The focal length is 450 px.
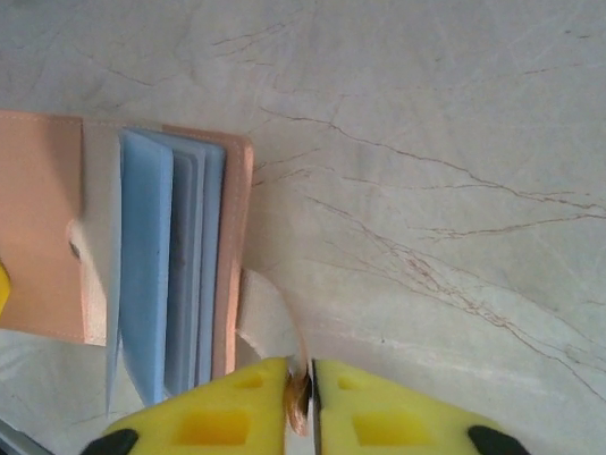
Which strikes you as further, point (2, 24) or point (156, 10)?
point (2, 24)

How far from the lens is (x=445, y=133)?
11.7cm

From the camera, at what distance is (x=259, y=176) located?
0.15 metres

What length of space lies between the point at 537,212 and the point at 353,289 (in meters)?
0.06

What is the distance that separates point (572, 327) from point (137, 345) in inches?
5.00

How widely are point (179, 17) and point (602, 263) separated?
15.6 centimetres

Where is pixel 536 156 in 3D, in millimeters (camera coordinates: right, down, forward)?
(55, -17, 106)

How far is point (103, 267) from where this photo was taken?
0.562 feet

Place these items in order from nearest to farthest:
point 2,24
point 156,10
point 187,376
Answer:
point 187,376 → point 156,10 → point 2,24

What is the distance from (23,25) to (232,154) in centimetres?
17.8

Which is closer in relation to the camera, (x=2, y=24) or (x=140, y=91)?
(x=140, y=91)

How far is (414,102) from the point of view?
12.0 centimetres

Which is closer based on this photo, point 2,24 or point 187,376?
point 187,376

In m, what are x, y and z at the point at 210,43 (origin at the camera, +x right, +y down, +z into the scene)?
(-0.033, -0.066, 0.157)

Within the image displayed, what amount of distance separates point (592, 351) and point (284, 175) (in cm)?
9.6

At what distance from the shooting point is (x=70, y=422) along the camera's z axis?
25.3 centimetres

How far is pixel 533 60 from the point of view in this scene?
10.3 centimetres

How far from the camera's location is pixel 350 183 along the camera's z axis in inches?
5.27

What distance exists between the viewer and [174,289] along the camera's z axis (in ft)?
0.45

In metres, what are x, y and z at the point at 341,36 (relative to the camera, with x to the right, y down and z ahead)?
(0.011, -0.056, 0.129)

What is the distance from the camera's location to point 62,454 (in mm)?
265

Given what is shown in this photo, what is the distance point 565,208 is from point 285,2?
0.326 feet

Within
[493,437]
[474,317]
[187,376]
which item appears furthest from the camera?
[187,376]
